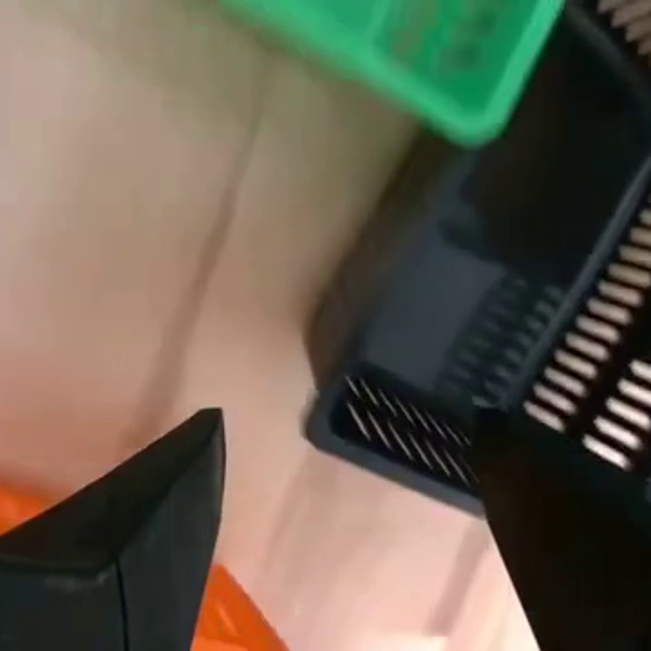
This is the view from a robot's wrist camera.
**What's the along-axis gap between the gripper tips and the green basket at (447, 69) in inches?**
approximately 1.3in

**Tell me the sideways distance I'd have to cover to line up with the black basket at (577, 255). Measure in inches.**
right 3.3in

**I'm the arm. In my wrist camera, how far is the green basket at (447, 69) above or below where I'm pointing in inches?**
up 2.5in

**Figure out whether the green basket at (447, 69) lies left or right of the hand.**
right

